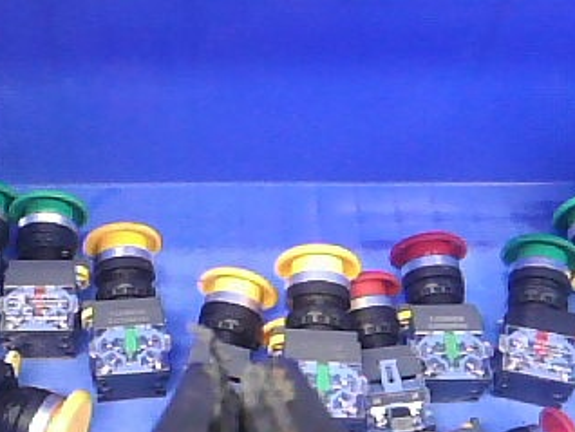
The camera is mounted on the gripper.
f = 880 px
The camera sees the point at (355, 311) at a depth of 412 millimeters.
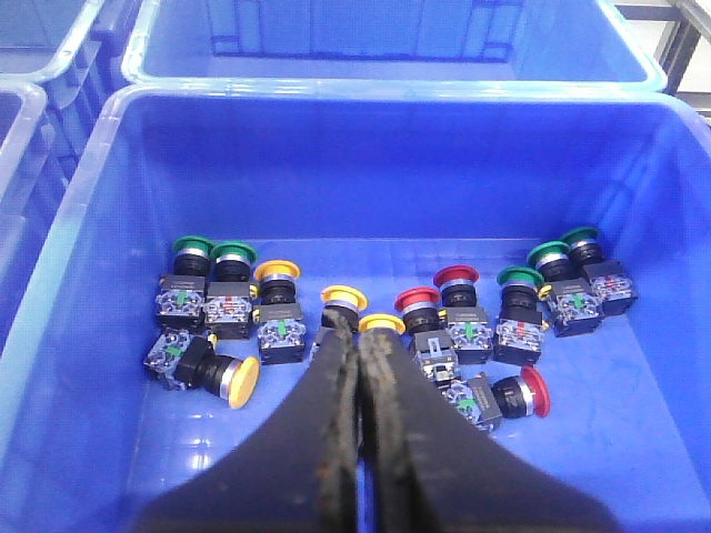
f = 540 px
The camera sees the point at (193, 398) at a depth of 403 millimeters.
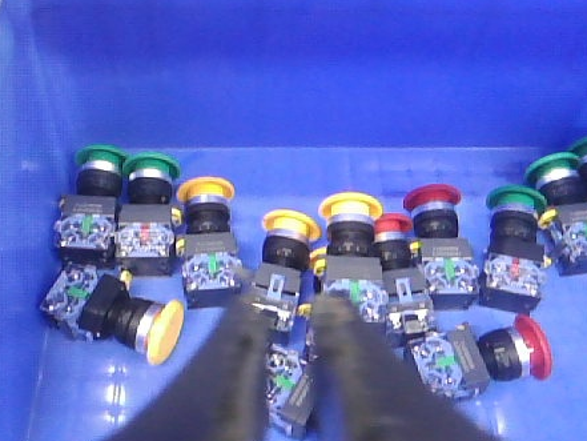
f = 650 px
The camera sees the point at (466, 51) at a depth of 411 millimeters.
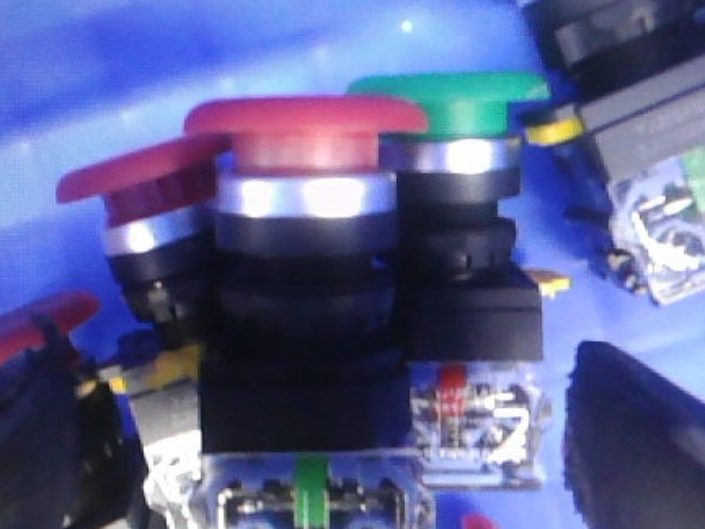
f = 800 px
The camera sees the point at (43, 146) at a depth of 168 millimeters.
